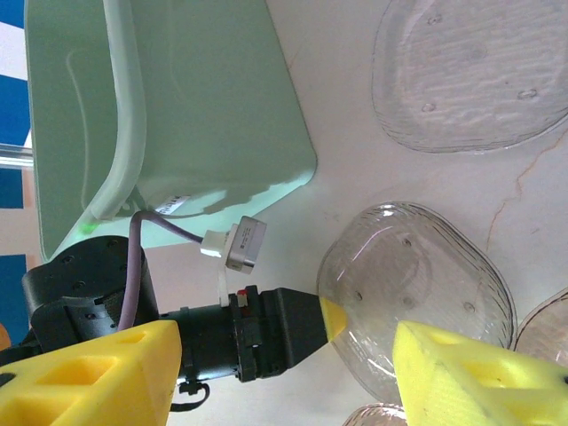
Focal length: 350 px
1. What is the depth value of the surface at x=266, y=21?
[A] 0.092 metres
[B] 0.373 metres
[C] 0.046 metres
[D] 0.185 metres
[B]
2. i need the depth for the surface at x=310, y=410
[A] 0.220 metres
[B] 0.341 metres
[B]
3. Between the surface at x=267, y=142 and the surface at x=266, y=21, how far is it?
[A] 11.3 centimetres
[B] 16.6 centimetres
[B]
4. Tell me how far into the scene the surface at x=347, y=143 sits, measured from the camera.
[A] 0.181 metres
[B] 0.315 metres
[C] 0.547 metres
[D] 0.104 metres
[B]
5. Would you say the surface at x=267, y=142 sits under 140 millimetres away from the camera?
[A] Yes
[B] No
[B]
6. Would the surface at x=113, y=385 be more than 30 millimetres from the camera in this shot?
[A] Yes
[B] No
[A]
